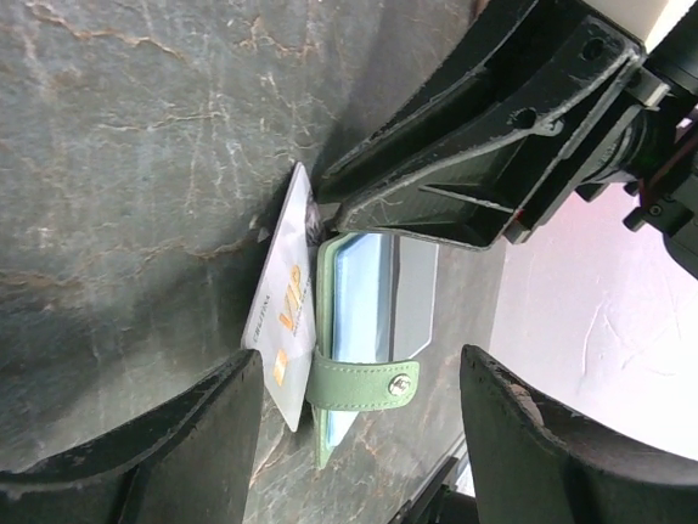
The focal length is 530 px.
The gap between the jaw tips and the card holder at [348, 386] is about 6 centimetres.
